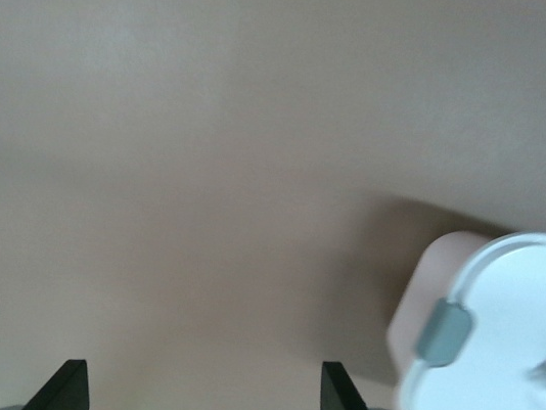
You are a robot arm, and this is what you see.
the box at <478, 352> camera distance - 380 mm
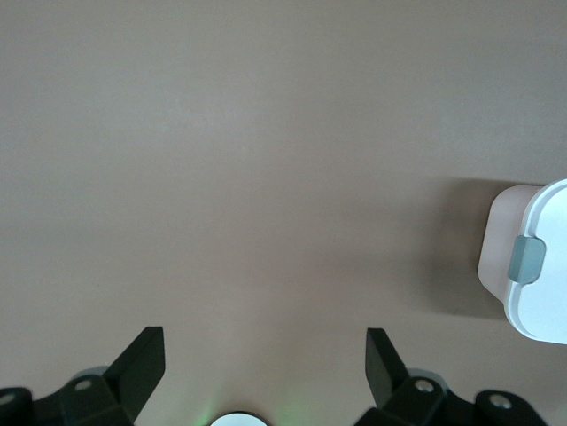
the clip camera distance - 461 mm
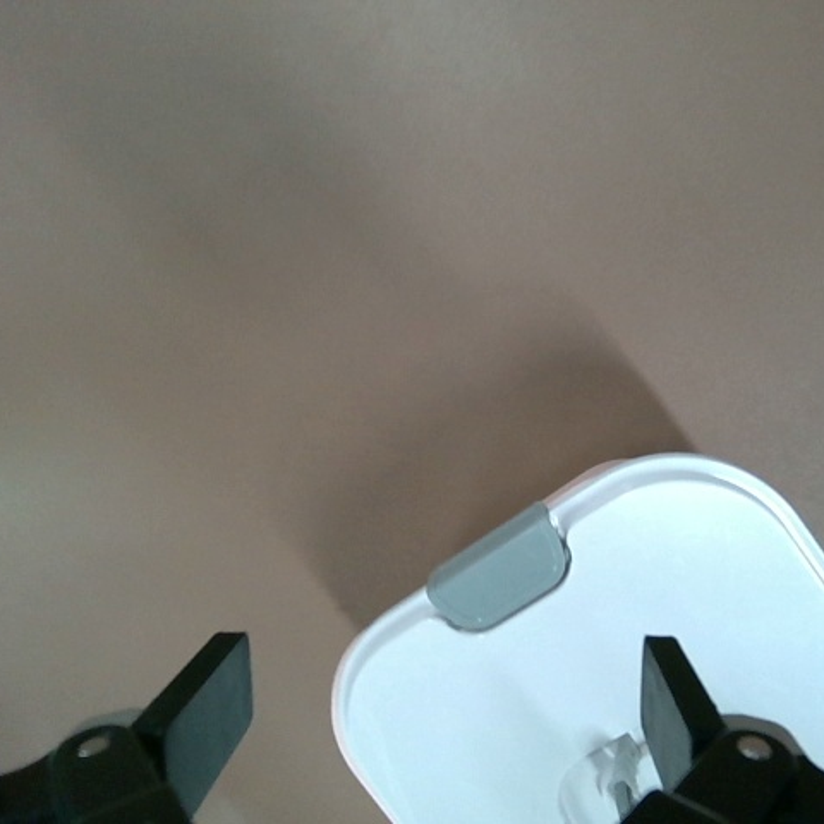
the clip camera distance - 285 mm
